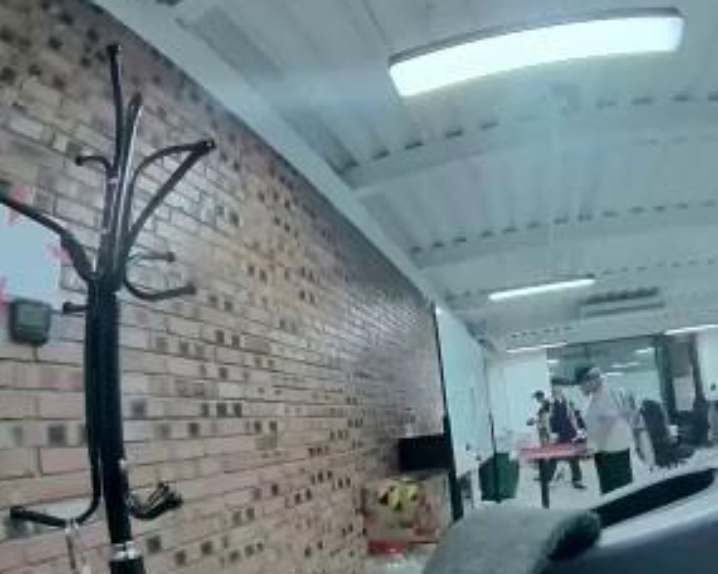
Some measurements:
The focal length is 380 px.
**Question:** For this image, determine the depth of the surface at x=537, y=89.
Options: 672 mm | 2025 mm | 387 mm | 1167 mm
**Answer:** 2025 mm

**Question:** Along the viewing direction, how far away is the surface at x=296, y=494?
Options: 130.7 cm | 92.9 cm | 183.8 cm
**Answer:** 130.7 cm

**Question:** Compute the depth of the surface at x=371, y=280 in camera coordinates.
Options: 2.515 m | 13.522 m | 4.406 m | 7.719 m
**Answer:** 2.515 m

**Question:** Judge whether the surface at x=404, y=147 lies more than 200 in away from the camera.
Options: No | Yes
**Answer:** No

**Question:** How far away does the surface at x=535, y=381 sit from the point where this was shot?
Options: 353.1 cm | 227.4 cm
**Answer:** 353.1 cm

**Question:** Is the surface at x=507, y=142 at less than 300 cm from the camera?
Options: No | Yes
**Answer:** Yes

